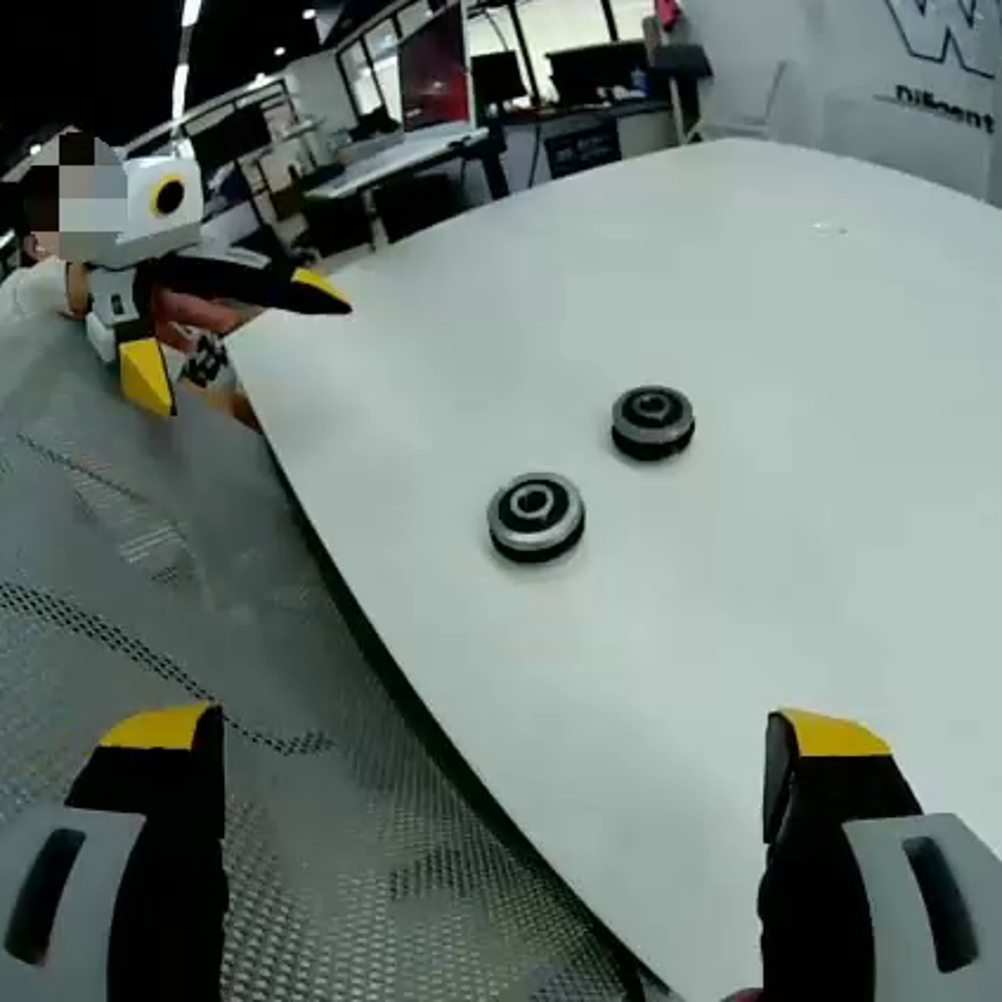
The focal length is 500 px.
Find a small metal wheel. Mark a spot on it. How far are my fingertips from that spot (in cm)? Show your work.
Where the fingertips would meet: pixel (510, 700), depth ≈ 12.5 cm
Small metal wheel: pixel (539, 511), depth ≈ 21.1 cm
Ahead = object depth − fingertip depth = 21.1 − 12.5 = 8.6 cm
Right of the fingertips ≈ 1.5 cm
Down from the fingertips ≈ -4.5 cm
Total distance = √(ahead² + right² + down²) = √(8.6² + 1.5² + (-4.5)²) = 9.8 cm
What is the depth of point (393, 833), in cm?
13.5
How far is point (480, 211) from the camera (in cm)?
66.4
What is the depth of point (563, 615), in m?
0.195
